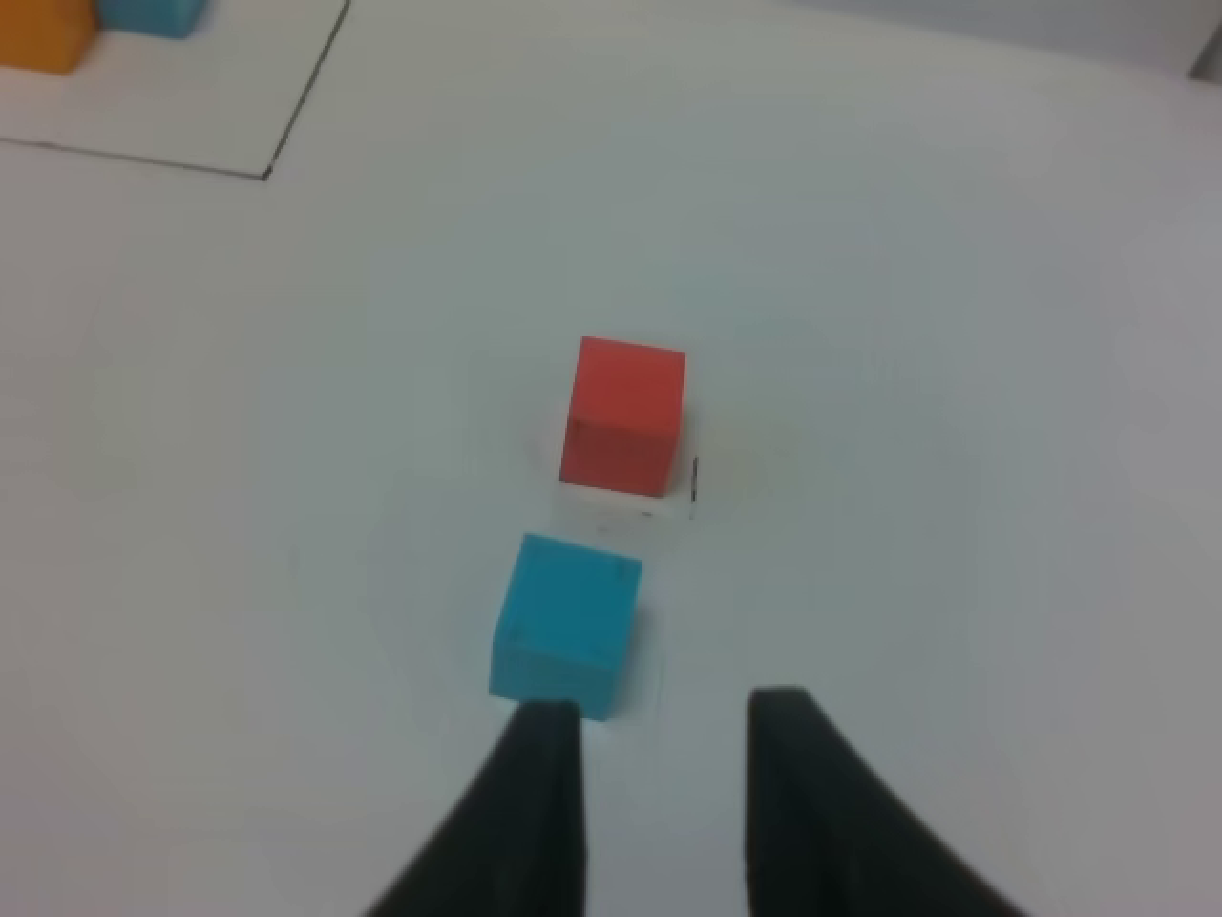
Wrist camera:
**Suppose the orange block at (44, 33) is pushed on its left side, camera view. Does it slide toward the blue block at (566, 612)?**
Yes.

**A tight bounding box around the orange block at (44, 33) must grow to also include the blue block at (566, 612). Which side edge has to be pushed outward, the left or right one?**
Right.

